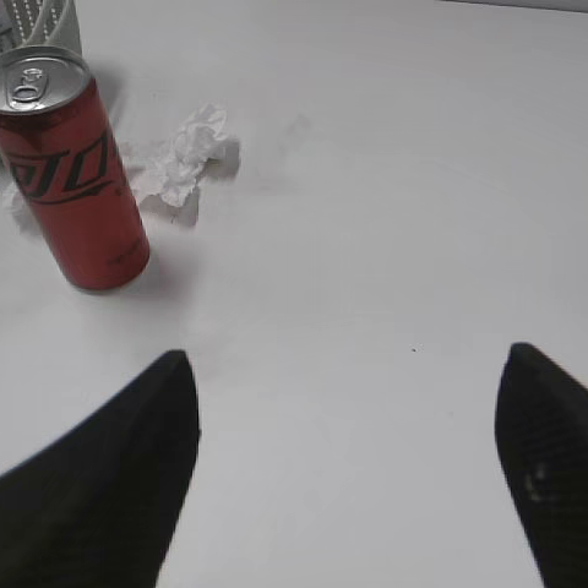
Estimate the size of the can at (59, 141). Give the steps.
True span ≈ 14.4 cm
Endpoints: (15, 50), (127, 280)
Apparent span = √((127 − 15)² + (280 − 50)²) = 256 px
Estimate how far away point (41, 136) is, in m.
0.287
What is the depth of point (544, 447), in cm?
9.8
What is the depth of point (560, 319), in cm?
39.6
